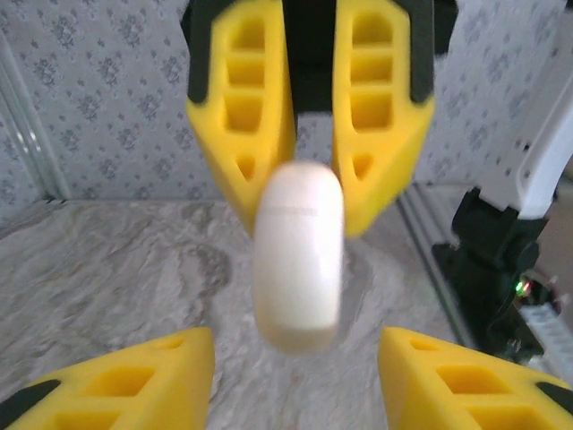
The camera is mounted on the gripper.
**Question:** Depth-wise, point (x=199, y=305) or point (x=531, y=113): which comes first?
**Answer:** Point (x=531, y=113).

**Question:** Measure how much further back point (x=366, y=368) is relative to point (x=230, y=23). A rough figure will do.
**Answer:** 30 centimeters.

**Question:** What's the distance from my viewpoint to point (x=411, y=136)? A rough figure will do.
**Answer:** 8 centimeters.

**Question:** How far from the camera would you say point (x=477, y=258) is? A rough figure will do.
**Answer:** 41 centimeters.

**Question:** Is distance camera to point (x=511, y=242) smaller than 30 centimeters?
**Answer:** No.

